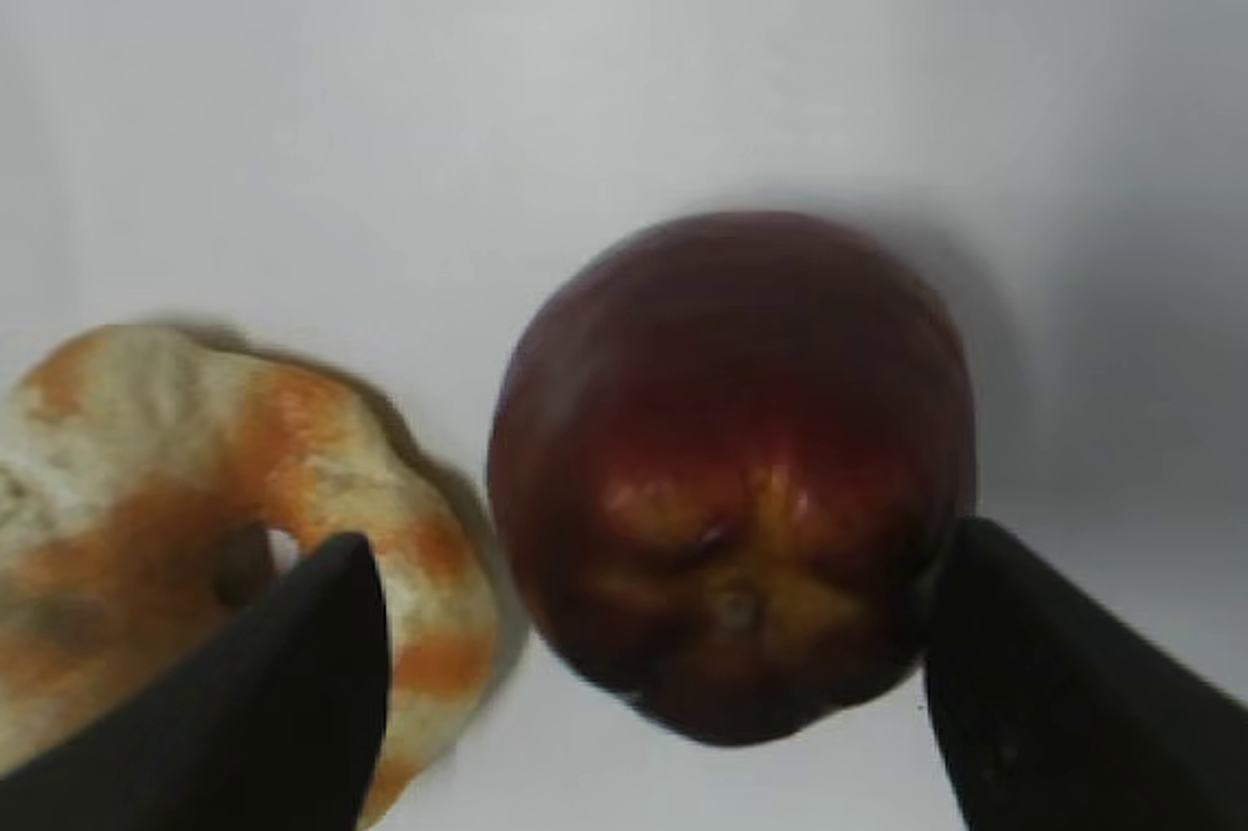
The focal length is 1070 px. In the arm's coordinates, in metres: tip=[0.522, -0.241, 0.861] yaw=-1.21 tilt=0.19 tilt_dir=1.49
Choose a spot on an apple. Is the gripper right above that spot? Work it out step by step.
Apple: pixel (733, 472)
Spot straight below the gripper: (665, 602)
Gap right in the image ≈ 0.007 m
Gap up in the image ≈ 0.016 m
Image right, in the arm's axes = (cos(yaw), sin(yaw)) = (cos(-1.21), sin(-1.21)) = (0.353, -0.936)
Image up, in the arm's axes = (-sin(yaw), cos(yaw)) = (0.936, 0.353)
Move = gap right × image right + gap up × image up = 0.007 × (0.353, -0.936) + 0.016 × (0.936, 0.353) = (0.017, -0.001) m
New position = tip + move = (0.522, -0.241) + (0.017, -0.001) = (0.539, -0.242) m
Length of the move = √(0.017² + (-0.001)²) = 0.017 m
Lined up (within 0.02 m)? 0.017 < 0.02, so yes
